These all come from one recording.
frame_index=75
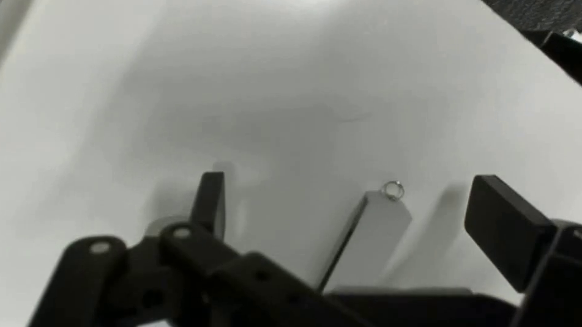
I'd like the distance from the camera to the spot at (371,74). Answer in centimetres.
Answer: 16.2 centimeters
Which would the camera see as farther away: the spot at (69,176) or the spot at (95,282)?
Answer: the spot at (69,176)
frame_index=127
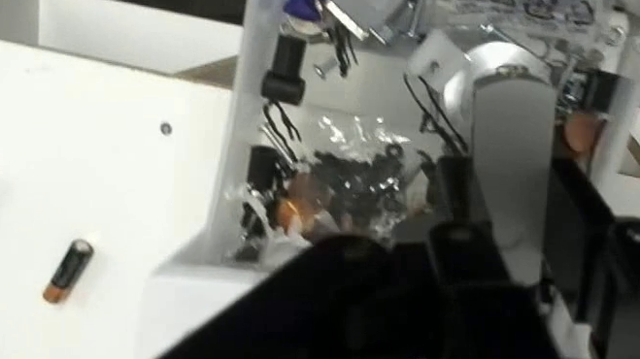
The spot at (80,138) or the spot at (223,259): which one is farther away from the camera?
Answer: the spot at (80,138)
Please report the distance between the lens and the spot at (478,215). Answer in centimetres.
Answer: 13.6 centimeters
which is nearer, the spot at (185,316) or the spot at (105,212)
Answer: the spot at (185,316)
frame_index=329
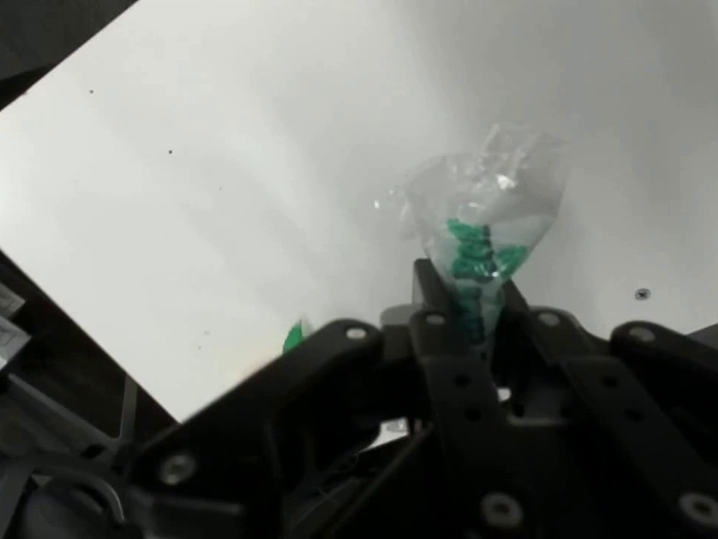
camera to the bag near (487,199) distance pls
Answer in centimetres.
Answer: 13.8 centimeters
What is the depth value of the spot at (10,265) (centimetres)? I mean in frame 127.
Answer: 52.0 centimeters
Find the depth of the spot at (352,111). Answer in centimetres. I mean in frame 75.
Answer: 16.6 centimeters
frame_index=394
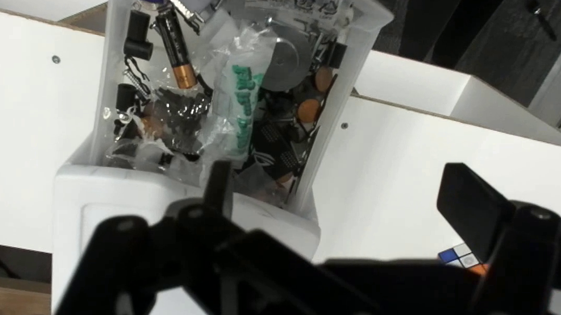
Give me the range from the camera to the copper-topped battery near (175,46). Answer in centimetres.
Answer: 24.8 centimeters
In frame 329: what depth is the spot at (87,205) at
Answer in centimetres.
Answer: 29.7 centimeters
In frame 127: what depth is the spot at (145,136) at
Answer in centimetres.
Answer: 46.6 centimeters
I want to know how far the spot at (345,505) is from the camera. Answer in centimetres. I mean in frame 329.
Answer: 8.0 centimeters
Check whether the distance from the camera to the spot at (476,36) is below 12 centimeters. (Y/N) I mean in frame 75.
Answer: N
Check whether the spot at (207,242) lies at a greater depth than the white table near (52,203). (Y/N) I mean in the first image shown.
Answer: N
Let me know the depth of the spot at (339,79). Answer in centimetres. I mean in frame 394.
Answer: 26.3 centimeters
